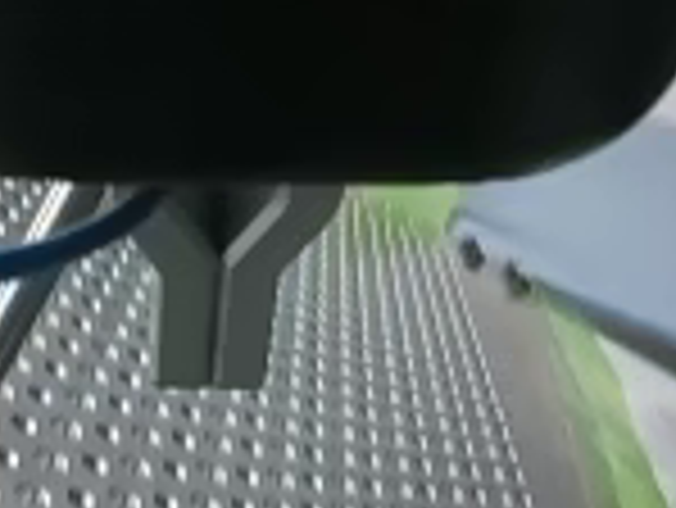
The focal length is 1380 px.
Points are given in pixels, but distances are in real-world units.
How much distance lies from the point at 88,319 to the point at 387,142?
33.2 centimetres

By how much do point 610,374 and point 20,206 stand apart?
37.7cm

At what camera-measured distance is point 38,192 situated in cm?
49.4

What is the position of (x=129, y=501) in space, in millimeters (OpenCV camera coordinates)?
(-49, 59, 326)

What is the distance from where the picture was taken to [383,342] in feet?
1.856

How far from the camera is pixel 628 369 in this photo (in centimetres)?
78.5

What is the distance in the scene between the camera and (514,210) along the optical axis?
957 millimetres

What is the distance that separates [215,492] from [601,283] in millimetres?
583

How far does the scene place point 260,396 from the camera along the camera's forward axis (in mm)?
435

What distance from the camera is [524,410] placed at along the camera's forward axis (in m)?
0.590

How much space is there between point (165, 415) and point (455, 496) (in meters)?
0.115

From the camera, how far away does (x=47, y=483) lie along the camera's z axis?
30.9 centimetres

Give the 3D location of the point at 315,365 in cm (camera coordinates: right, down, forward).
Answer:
(-0.8, 3.9, 49.3)

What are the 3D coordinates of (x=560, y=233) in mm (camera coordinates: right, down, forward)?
(144, -13, 949)

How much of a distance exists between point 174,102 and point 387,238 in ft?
2.185

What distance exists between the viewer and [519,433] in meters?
0.554

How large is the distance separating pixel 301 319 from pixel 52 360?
0.573 feet

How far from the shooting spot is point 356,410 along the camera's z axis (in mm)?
474
